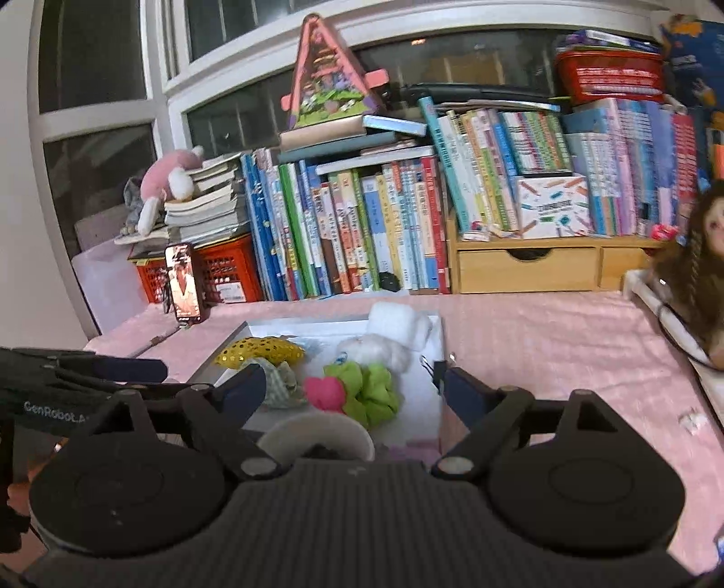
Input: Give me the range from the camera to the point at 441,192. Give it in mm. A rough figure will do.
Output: 502mm
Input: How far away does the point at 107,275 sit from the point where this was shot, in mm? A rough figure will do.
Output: 642mm
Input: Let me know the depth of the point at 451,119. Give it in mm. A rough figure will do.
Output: 487mm
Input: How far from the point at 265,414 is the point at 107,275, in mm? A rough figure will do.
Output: 621mm
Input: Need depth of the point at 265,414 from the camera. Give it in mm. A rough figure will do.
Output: 320mm
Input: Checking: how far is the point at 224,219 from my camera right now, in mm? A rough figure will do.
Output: 575mm
